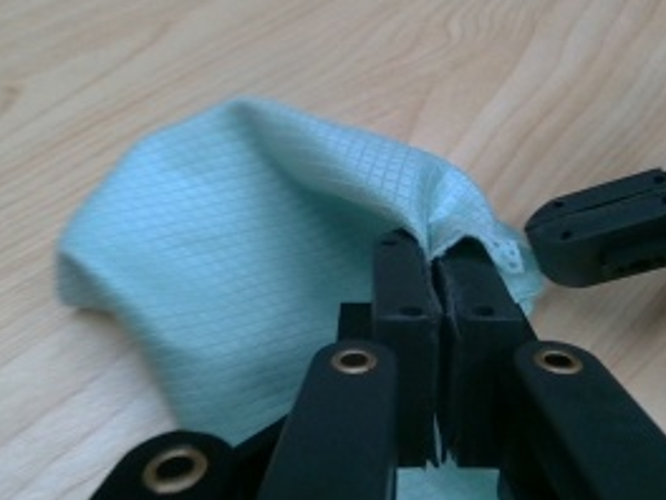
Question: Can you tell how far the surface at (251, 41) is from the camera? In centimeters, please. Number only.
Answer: 23.1

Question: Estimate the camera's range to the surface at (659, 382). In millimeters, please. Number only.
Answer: 164

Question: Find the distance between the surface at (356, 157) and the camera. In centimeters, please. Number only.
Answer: 12.4

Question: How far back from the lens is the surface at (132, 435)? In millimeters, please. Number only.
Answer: 143

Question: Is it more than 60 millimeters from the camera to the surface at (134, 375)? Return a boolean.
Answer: true

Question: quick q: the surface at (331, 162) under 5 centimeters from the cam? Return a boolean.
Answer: false

